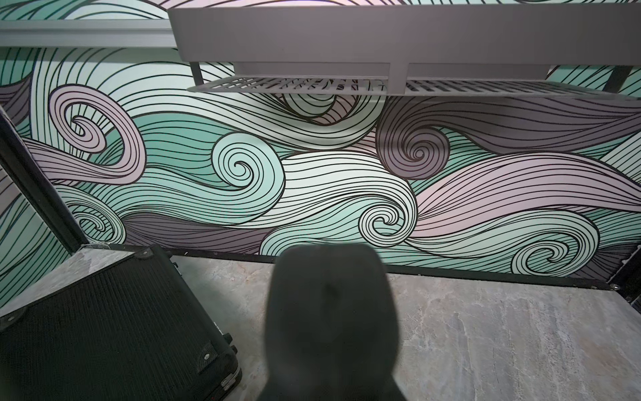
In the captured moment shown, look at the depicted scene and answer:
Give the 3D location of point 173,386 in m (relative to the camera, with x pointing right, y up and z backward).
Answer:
(-0.173, -0.198, -0.254)

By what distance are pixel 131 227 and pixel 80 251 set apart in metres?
0.11

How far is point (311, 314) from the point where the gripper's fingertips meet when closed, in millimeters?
32

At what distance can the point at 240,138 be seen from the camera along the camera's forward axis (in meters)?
0.41

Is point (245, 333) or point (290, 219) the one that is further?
point (290, 219)

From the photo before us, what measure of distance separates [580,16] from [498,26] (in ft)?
0.17

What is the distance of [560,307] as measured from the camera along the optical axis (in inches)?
15.92

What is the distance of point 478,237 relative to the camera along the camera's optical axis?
461 millimetres

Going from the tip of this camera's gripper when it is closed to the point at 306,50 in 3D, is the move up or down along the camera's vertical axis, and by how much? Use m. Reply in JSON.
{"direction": "up", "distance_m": 0.164}

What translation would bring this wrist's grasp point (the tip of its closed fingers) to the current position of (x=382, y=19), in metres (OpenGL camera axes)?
(0.042, 0.178, -0.076)

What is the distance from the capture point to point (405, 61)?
0.18 meters

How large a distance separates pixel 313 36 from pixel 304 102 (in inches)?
7.41

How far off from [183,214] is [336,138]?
374 mm

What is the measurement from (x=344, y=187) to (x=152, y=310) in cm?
35.4

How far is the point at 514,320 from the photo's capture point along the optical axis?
0.39 meters

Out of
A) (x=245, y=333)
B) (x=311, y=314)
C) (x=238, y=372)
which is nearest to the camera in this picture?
(x=311, y=314)

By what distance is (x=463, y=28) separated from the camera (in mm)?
170

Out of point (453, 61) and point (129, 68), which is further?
point (129, 68)

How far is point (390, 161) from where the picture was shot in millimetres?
402

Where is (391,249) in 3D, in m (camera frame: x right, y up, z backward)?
(0.144, -0.105, -0.493)

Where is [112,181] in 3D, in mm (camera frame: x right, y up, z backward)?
(-452, 34, -474)

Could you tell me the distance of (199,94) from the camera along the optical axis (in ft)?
1.23

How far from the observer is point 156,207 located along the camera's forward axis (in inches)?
19.49

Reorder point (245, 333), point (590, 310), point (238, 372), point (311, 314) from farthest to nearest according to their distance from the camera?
point (590, 310)
point (245, 333)
point (238, 372)
point (311, 314)

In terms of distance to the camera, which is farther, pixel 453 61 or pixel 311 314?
pixel 453 61

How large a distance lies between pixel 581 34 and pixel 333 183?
0.33 m

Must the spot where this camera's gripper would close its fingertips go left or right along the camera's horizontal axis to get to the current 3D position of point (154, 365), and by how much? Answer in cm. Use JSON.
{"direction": "left", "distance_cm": 20.8}
